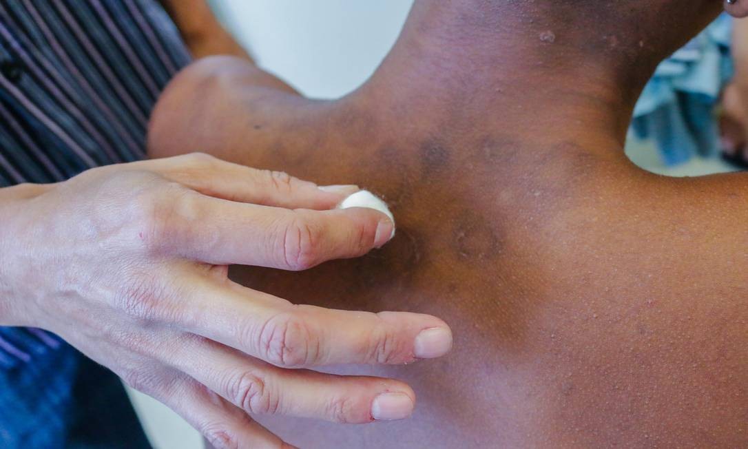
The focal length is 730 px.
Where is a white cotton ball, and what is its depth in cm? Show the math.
Pixel: (367, 203)
Edge pixels: (348, 197), (394, 217)
Apparent size = √((394 − 348)² + (217 − 197)²) = 50 px
Actual size ≈ 1.7 cm
Depth = focal length × actual size / apparent size = 730 × 1.7 / 50 = 24.8 cm
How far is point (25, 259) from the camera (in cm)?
25.2
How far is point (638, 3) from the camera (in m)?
0.240
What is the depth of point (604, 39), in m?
0.247
